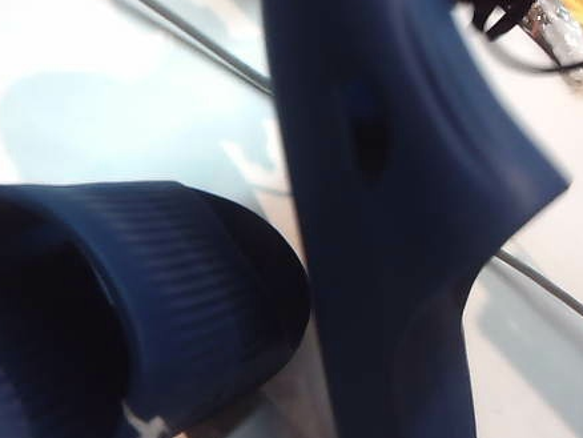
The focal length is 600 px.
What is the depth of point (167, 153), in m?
0.334
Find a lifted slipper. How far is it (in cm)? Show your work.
Pixel: (380, 201)
Endpoints: (298, 225), (565, 177)
Apparent span = √((565 − 298)² + (225 − 177)²) = 271 px
Actual span ≈ 8.5 cm
Distance = focal length × actual span / apparent span = 600 × 8.5 / 271 = 18.8 cm
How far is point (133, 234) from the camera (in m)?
0.208
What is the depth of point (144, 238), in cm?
21.1
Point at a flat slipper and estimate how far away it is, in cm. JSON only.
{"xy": [9, 333], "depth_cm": 22.0}
